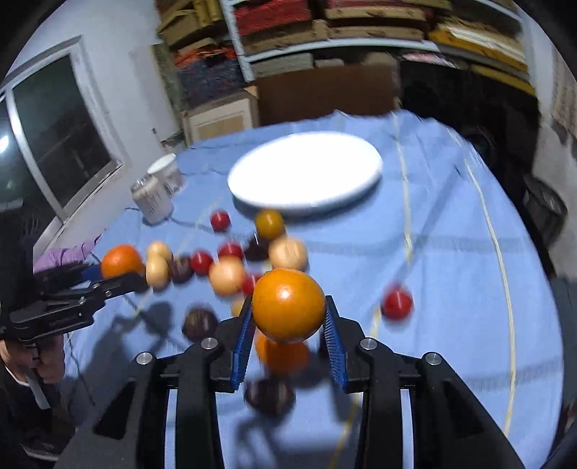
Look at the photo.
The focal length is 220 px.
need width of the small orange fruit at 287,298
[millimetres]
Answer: Looks like 35 millimetres.
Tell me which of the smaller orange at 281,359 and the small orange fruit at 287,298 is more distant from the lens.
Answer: The smaller orange is the more distant one.
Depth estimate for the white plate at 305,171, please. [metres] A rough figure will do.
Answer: Around 0.38 metres.
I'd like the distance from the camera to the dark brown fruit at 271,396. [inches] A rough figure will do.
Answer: Close to 6 inches.
